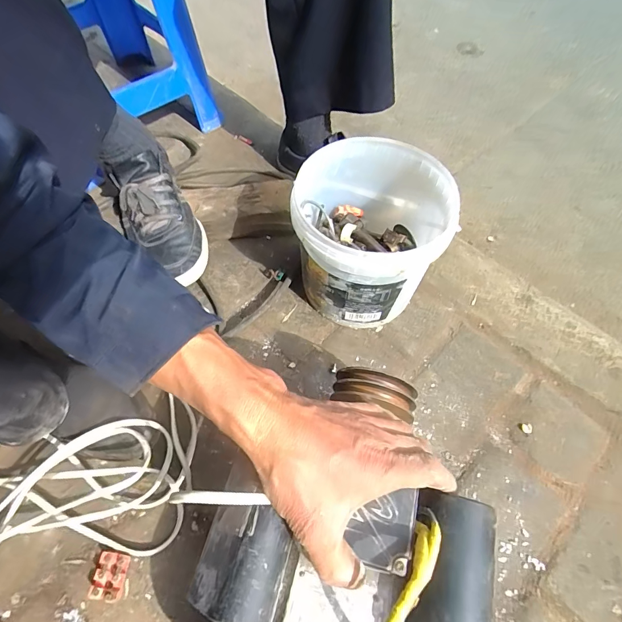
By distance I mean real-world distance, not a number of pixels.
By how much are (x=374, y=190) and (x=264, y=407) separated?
448 millimetres

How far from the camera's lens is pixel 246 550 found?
26.5 cm

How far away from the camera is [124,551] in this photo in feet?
1.43

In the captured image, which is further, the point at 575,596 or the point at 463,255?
the point at 463,255

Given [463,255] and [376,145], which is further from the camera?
[463,255]

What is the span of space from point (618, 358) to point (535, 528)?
0.29 m

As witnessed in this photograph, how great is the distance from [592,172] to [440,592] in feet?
3.82

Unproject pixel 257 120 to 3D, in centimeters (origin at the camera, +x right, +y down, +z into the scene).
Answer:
(-12.2, -43.4, 87.0)

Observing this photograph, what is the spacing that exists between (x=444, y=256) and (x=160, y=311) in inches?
20.82

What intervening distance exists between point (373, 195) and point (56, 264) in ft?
1.55

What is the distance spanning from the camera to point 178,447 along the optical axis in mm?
481

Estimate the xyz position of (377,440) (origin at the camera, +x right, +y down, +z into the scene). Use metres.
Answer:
(0.049, 0.094, 0.277)

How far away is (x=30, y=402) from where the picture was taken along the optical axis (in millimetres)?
327

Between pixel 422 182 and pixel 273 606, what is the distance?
0.51 m

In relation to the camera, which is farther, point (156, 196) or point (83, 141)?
point (156, 196)

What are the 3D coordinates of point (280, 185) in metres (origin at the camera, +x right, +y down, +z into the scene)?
(-0.052, -0.217, 0.657)

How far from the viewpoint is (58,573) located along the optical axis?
43.6 centimetres

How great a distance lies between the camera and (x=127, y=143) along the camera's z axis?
49.9 centimetres

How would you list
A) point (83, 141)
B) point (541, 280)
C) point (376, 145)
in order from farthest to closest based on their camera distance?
point (541, 280), point (376, 145), point (83, 141)

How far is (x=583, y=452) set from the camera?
0.51 m

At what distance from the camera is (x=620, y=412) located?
0.54 m

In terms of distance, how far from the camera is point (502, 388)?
54.6 cm

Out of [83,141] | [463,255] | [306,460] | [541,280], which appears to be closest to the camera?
[306,460]
